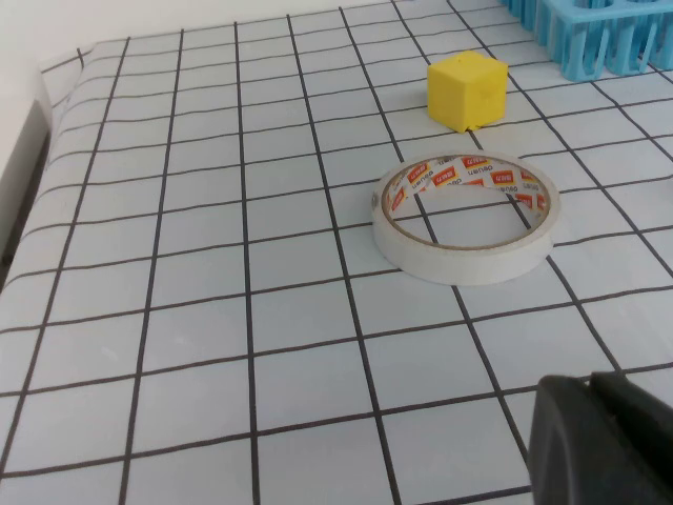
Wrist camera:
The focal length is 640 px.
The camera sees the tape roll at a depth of 30 centimeters.
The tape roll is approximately 9 centimeters in width.
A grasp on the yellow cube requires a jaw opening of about 5 centimeters.
